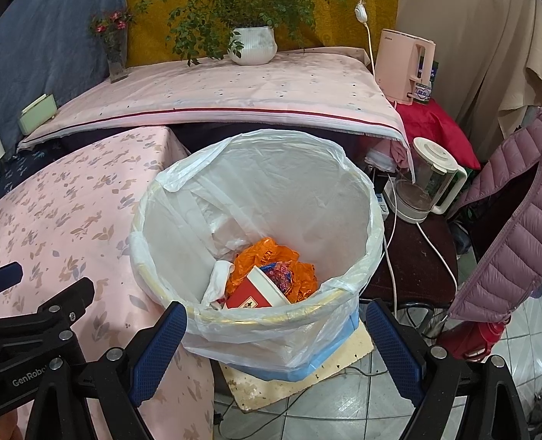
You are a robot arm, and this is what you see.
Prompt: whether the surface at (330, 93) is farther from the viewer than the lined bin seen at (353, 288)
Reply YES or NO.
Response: YES.

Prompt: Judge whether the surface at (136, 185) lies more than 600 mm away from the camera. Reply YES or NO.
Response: NO.

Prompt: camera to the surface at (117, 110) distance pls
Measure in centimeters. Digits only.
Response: 43

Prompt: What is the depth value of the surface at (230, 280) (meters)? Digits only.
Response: 0.37

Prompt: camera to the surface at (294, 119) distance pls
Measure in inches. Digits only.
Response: 14

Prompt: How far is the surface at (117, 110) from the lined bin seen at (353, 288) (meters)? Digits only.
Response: 0.58

